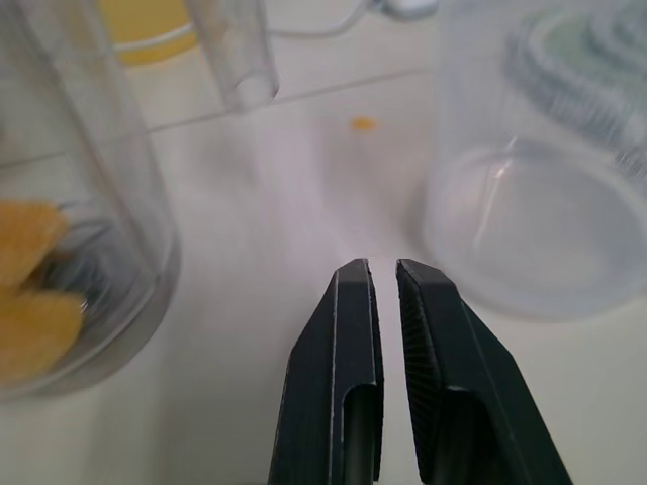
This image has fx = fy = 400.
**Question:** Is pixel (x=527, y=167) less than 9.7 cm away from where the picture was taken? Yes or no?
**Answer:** No.

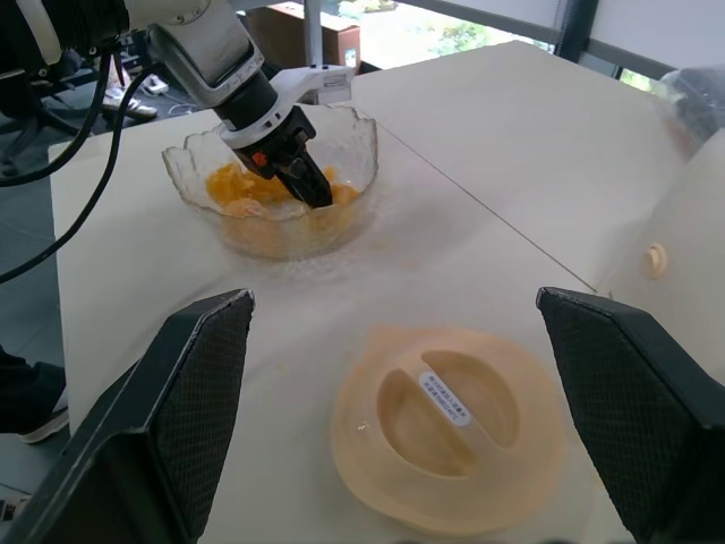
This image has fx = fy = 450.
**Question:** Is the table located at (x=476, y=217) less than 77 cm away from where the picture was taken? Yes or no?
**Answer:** Yes.

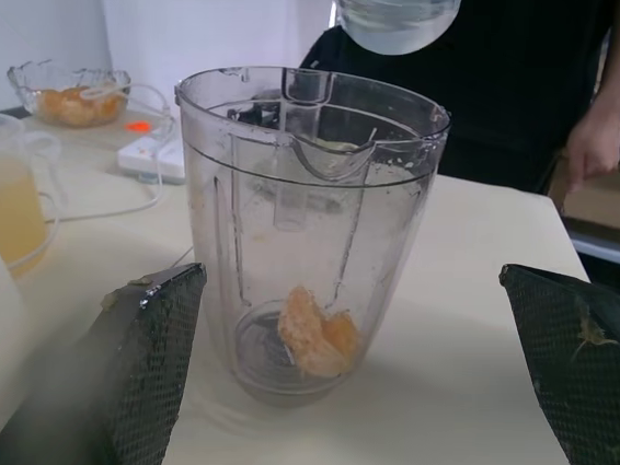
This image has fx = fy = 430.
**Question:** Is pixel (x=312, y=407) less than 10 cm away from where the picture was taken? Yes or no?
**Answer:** No.

